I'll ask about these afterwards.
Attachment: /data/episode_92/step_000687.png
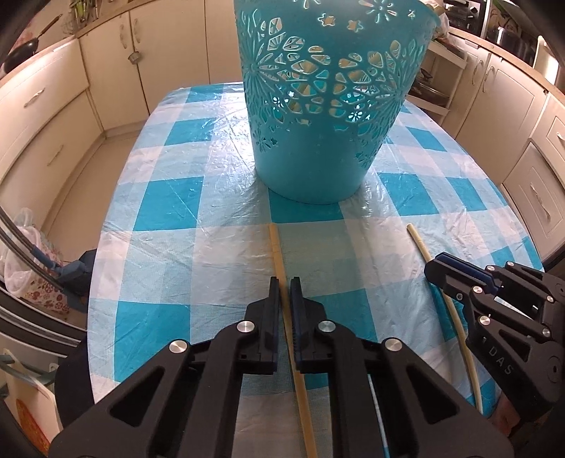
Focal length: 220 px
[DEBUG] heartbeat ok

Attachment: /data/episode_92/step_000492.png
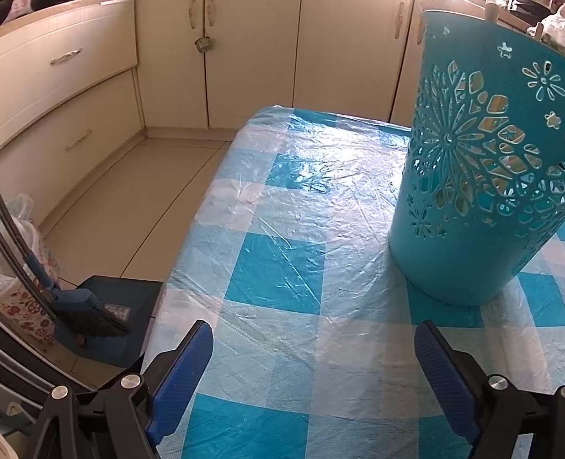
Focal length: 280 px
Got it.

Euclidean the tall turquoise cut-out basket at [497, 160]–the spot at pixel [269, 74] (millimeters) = 1032
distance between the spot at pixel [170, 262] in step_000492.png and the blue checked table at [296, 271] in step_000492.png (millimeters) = 644
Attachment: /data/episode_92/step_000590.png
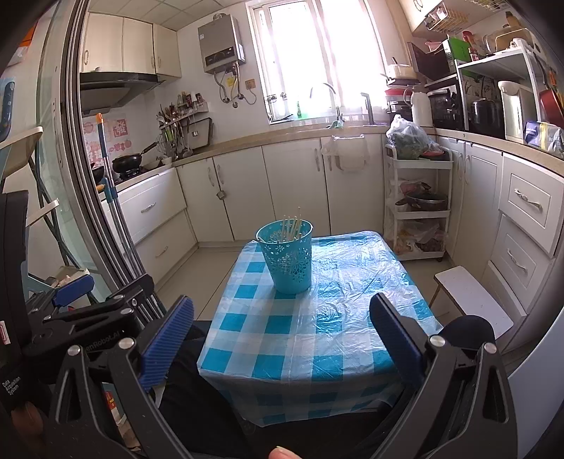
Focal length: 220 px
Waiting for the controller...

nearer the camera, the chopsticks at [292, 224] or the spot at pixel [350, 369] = spot at pixel [350, 369]
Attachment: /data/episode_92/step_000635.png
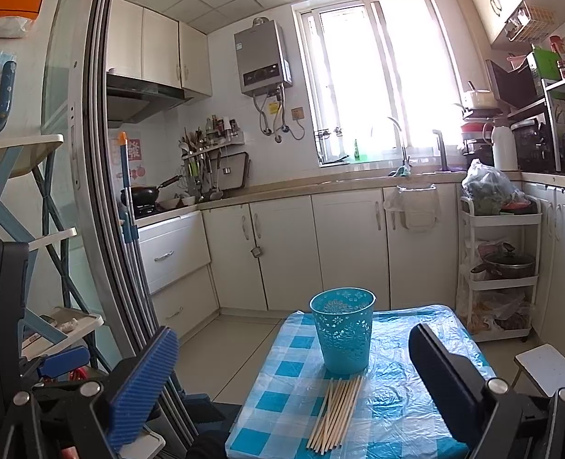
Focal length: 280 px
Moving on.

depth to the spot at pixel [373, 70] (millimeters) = 1742
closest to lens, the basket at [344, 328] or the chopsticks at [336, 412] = chopsticks
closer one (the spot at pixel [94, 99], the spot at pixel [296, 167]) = spot at pixel [94, 99]
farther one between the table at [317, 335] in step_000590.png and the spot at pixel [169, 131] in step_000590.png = spot at pixel [169, 131] in step_000590.png
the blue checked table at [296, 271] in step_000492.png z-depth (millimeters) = 176
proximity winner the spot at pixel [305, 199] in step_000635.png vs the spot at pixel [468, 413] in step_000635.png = spot at pixel [468, 413] in step_000635.png
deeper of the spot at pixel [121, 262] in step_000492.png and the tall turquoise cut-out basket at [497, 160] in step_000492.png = spot at pixel [121, 262] in step_000492.png
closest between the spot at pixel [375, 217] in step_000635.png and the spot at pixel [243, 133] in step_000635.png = spot at pixel [375, 217] in step_000635.png
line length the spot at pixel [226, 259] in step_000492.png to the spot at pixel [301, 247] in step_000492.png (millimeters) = 50
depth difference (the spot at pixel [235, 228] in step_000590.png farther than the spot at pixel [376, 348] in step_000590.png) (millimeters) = 1294
